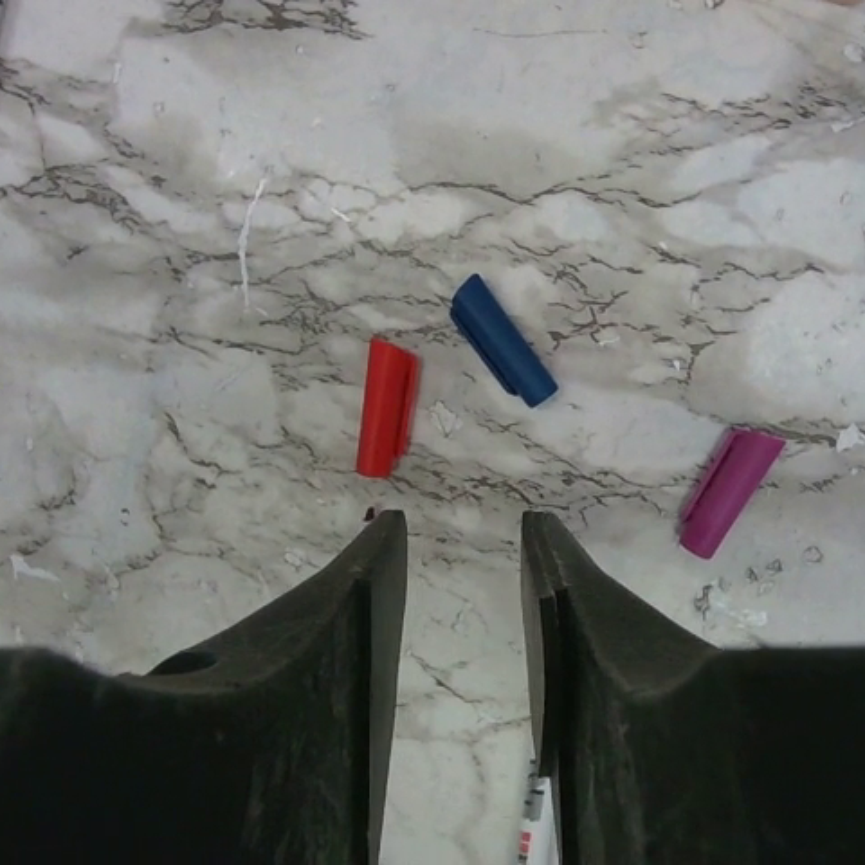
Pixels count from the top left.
Operator: Which would survive longer if the image were gradually cropped from the right: the purple plastic cap at pixel (748, 451) or the blue cap at pixel (480, 316)? Return JSON.
Robot: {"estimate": "the blue cap"}
Operator: In this photo, which way should my eyes move to go from the purple plastic cap at pixel (748, 451) to the blue cap at pixel (480, 316), left or right? Return JSON.
Robot: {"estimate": "left"}
